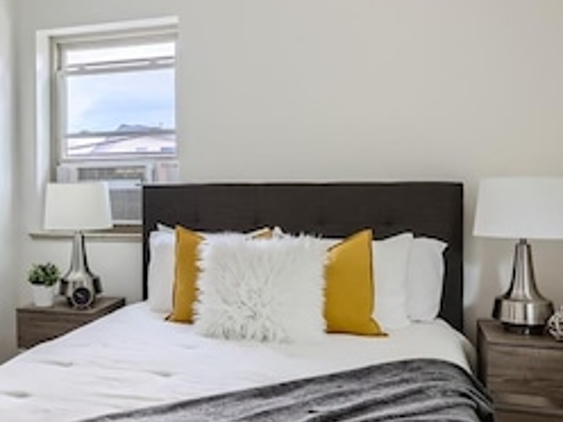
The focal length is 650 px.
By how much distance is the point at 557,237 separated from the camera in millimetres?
3078

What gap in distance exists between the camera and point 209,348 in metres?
2.46

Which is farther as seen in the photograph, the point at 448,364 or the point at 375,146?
the point at 375,146

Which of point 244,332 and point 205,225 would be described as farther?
point 205,225

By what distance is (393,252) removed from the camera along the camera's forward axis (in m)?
3.20

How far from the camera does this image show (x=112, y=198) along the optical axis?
4.09 m

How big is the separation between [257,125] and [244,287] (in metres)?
1.35

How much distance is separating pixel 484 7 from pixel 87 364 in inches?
106

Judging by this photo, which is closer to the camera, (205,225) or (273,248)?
(273,248)

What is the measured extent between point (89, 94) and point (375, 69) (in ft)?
5.89

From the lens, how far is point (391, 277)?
10.3ft

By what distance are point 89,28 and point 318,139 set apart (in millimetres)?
1613

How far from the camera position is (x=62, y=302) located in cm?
361

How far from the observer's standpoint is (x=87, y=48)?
13.6 ft

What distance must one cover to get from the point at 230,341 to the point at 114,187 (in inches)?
72.7

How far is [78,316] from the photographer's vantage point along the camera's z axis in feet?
11.1

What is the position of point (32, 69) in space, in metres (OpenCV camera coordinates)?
(-1.61, -0.93, 3.96)

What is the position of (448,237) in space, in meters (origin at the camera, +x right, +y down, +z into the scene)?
(0.77, 0.12, 3.48)

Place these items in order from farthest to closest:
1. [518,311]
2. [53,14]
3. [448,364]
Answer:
1. [53,14]
2. [518,311]
3. [448,364]

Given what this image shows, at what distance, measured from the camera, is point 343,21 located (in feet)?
12.1

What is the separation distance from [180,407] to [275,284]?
0.94 meters

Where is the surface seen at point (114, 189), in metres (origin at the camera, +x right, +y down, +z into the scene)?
(-1.09, -0.14, 4.08)

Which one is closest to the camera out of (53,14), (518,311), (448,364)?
(448,364)
